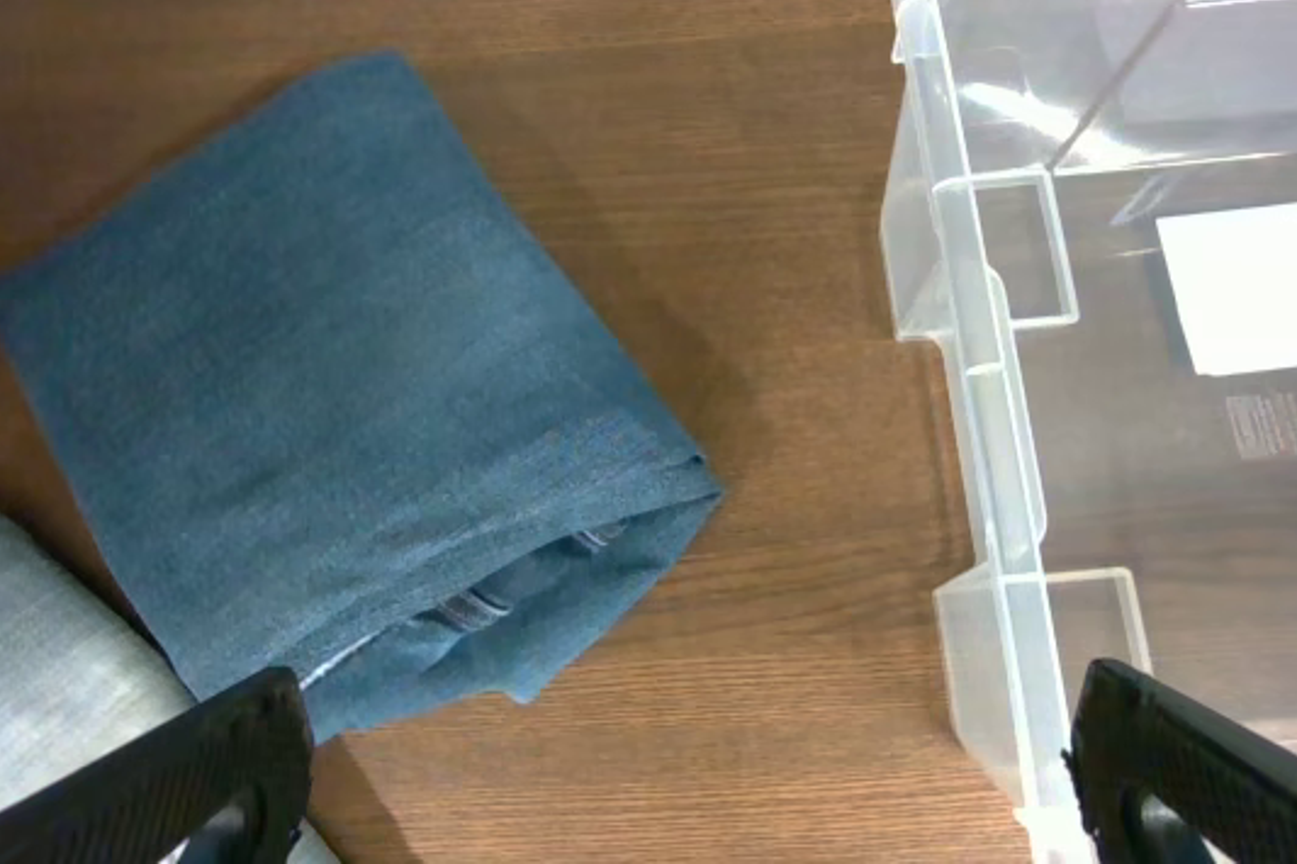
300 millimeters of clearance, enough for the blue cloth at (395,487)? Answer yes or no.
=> yes
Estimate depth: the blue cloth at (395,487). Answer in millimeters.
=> approximately 269 millimeters
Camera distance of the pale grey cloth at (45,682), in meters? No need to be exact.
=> approximately 0.28 meters
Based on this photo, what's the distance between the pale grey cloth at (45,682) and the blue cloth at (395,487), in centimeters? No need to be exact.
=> approximately 15 centimeters
